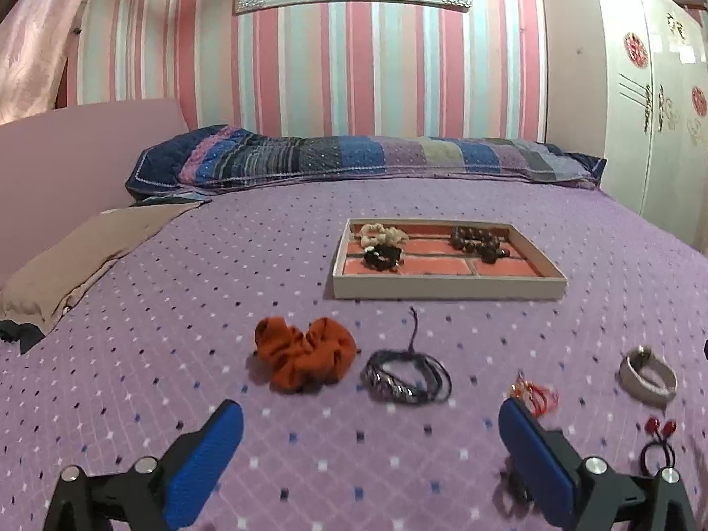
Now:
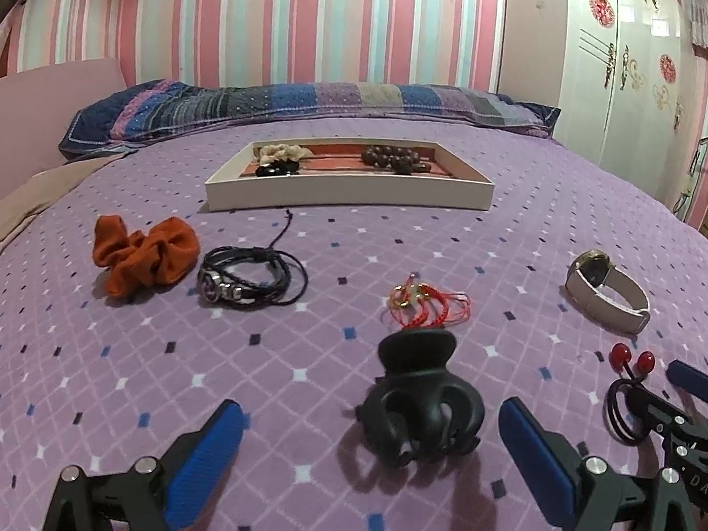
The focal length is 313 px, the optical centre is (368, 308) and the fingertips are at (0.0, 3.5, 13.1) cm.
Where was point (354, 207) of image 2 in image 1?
[460, 303]
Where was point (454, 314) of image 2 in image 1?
[549, 404]
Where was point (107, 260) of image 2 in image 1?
[276, 356]
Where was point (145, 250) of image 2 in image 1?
[323, 357]
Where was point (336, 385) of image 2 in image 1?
[487, 458]
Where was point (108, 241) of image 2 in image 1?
[277, 341]
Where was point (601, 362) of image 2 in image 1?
[639, 431]
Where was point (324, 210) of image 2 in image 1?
[437, 305]
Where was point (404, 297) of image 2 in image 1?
[518, 393]
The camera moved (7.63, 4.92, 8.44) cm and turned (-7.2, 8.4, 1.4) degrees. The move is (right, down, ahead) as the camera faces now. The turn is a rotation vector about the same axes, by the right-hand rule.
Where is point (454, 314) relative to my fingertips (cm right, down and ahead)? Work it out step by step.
In image 1: (549, 404)
Lens distortion: too large to triangulate
Depth by eye ≈ 19.3 cm
Right of the camera = (x - centre x) × depth / focal length = (454 - 368) × 19.3 / 313 = 5.3 cm
Down from the camera = (y - centre y) × depth / focal length = (314 - 308) × 19.3 / 313 = 0.4 cm
From the fingertips = (right, down, depth) - fingertips = (5.3, 0.4, 19.3) - (0.0, 3.5, 13.1) = (5.3, -3.1, 6.2) cm
Between the fingers? no
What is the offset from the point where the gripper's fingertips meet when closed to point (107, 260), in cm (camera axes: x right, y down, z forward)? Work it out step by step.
In image 1: (276, 356)
Lens distortion: too large to triangulate
Depth by eye ≈ 17.1 cm
Right of the camera ≈ -19.6 cm
Down from the camera ≈ -3.6 cm
From the fingertips = (right, down, depth) - fingertips = (-19.6, -3.6, 17.1) - (0.0, 3.5, 13.1) = (-19.6, -7.1, 4.0) cm
Between the fingers? no
